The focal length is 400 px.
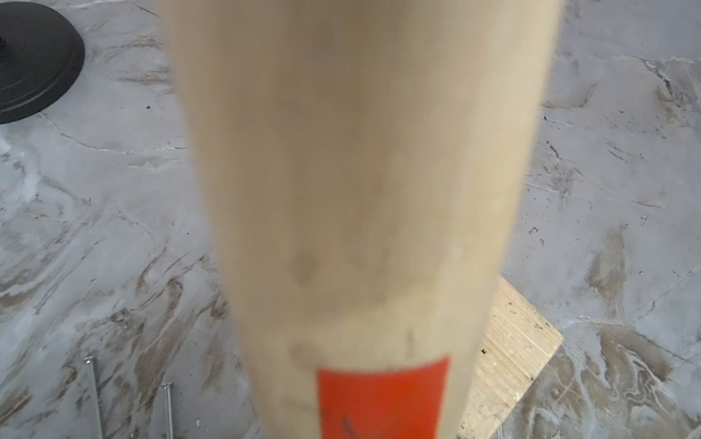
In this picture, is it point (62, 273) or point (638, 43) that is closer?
point (62, 273)

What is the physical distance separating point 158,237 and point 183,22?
0.256 metres

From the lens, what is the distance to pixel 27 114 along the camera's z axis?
0.298 meters

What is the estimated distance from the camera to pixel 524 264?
27.2cm

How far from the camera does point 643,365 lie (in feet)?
0.817

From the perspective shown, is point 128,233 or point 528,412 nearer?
point 528,412

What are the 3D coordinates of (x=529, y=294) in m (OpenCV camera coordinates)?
(0.117, 0.047, 0.264)

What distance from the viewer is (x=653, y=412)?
0.238m

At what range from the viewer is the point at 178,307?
248 mm

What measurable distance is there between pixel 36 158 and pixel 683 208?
0.477 metres

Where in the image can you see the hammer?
(359, 155)

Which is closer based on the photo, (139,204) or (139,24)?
(139,204)

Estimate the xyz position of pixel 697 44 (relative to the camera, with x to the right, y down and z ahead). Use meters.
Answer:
(0.318, -0.150, 0.370)

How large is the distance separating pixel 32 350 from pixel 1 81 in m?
0.195

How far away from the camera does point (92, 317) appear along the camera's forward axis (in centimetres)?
24.3

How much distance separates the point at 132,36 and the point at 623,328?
0.429 m

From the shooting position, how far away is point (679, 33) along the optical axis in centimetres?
37.5

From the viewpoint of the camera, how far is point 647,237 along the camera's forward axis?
286 millimetres

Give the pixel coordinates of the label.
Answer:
[381,438]
